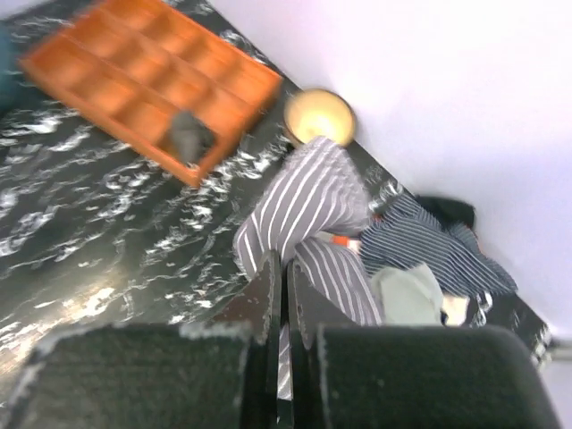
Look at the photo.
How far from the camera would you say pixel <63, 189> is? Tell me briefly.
Looks like 21.8 inches.

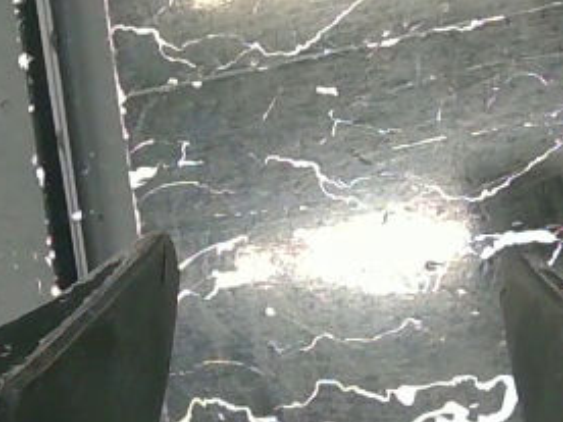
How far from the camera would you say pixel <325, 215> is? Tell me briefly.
Looks like 11.7 inches.

